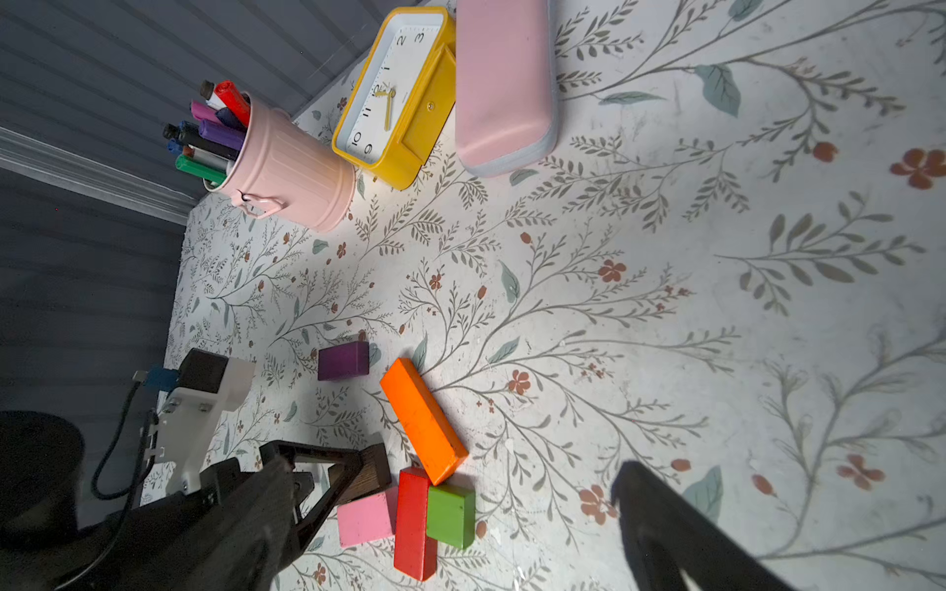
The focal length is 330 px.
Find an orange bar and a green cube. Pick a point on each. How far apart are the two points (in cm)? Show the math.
Orange bar: at (441, 452), depth ≈ 23.4 cm
Green cube: at (451, 501), depth ≈ 22.2 cm
Gap across the image ≈ 2.6 cm
Depth gap = 23.4 − 22.2 = 1.2 cm
Distance = √(gap across the image² + depth gap²) = √(2.6² + 1.2²) = 2.9 cm
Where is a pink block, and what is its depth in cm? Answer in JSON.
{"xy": [366, 515], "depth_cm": 26.0}
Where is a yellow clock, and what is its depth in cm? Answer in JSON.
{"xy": [402, 101], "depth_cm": 30.9}
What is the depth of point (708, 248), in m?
0.182
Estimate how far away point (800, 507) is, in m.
0.145
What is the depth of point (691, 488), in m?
0.167
